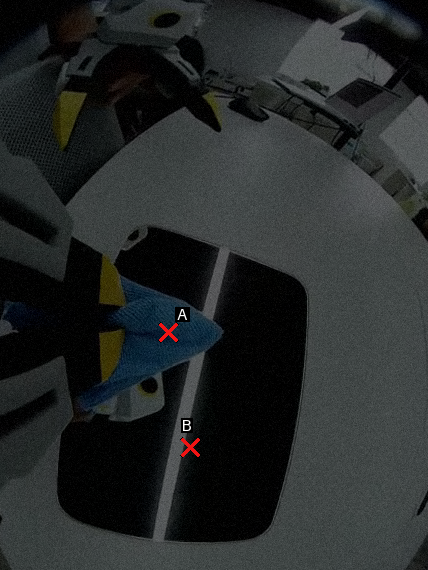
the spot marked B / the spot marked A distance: 3.1 inches
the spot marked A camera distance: 4.3 inches
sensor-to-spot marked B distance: 4.3 inches
